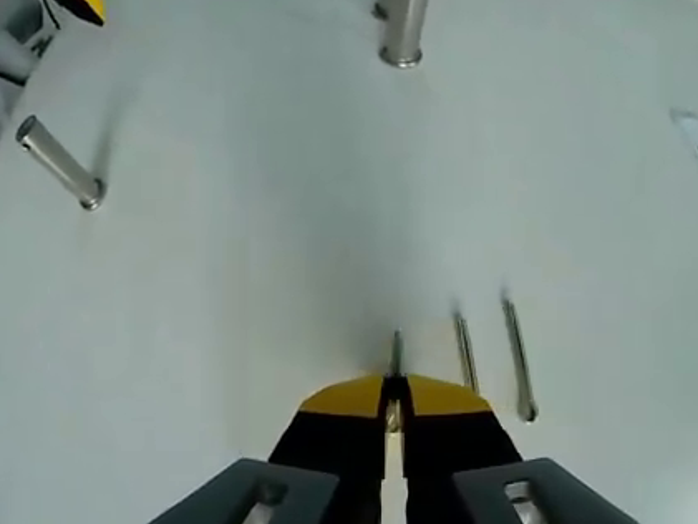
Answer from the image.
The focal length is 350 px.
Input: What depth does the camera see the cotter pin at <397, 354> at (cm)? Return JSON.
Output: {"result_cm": 13.0}
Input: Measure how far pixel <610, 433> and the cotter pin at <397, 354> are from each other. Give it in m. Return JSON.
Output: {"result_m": 0.111}
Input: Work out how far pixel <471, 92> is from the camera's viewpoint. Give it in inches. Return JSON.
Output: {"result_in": 6.8}
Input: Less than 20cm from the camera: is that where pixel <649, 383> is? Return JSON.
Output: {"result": true}
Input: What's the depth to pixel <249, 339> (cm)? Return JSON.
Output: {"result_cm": 13.2}
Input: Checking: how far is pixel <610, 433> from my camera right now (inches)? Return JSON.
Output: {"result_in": 4.5}
